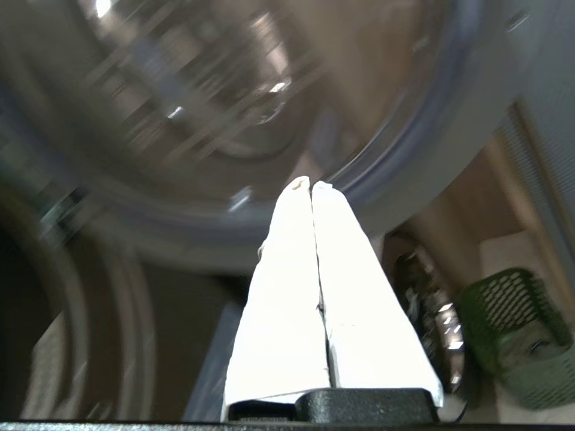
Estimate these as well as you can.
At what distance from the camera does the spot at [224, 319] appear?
approximately 0.61 meters

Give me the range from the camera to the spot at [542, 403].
approximately 1.50 meters

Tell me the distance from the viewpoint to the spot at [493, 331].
approximately 1.61 meters

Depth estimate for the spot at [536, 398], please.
approximately 1.50 meters

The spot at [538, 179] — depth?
approximately 0.91 meters

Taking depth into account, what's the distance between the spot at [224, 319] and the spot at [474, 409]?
approximately 1.04 meters

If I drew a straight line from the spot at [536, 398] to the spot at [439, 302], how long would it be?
approximately 0.58 meters

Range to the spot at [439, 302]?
approximately 1.38 meters

